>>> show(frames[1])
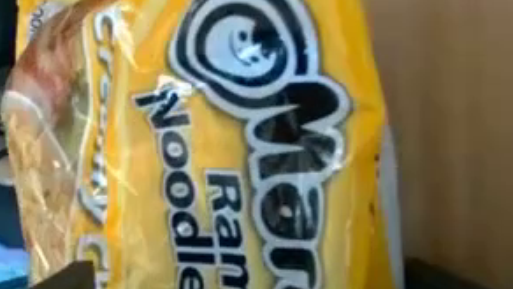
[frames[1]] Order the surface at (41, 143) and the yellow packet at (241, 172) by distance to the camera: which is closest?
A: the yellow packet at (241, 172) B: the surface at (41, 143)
A
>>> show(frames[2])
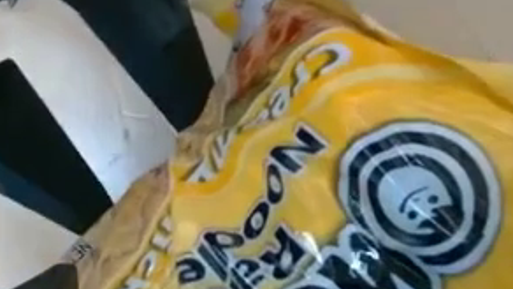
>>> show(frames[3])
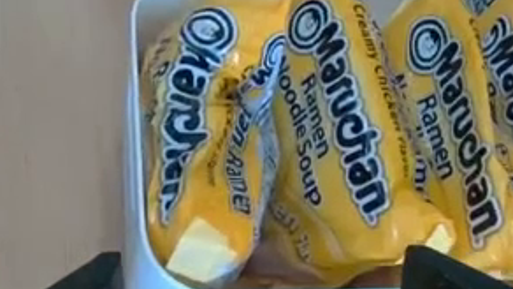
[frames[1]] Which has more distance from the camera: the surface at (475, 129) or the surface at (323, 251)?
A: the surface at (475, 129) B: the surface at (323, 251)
A
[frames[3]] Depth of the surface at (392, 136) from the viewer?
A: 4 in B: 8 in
B
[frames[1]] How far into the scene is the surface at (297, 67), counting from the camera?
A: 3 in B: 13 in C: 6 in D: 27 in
A
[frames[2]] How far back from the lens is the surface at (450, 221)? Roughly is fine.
3 in
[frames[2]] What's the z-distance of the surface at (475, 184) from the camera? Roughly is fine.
3 in
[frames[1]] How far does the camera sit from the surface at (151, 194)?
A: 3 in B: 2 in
A
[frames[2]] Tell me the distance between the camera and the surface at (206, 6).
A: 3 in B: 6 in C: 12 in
B
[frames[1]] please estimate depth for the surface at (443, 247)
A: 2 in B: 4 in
B
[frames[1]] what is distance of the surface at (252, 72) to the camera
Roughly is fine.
3 in
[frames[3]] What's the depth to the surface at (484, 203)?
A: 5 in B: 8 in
B
